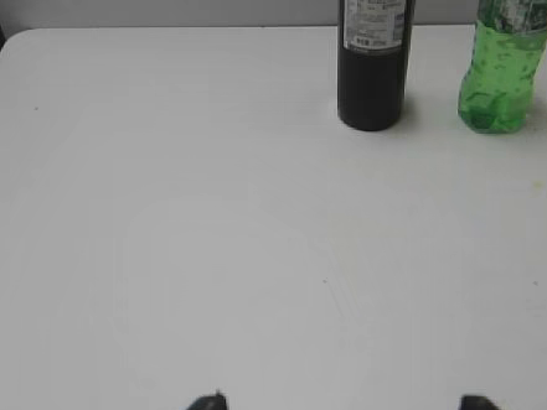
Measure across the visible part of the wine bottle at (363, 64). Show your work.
Actual size ≈ 5.5 cm
Edges: (339, 64), (406, 65)
Apparent size = √((406 - 339)² + (65 - 64)²) = 67 px
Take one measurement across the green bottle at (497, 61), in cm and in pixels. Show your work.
Actual size ≈ 5.1 cm
Edges: (473, 56), (536, 69)
Apparent size = √((536 - 473)² + (69 - 56)²) = 64 px
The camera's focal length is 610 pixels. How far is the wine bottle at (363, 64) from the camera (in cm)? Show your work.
Depth = focal length × actual size / apparent size = 610 × 5.5 / 67 = 50.1 cm
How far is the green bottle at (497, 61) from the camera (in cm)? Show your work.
Depth = focal length × actual size / apparent size = 610 × 5.1 / 64 = 48.6 cm
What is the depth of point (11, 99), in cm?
56.1
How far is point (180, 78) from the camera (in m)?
0.588
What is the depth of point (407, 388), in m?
0.369
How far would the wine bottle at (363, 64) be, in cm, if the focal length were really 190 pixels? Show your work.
Depth = focal length × actual size / apparent size = 190 × 5.5 / 67 = 15.6 cm
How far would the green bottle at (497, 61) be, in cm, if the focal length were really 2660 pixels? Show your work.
Depth = focal length × actual size / apparent size = 2660 × 5.1 / 64 = 212.0 cm
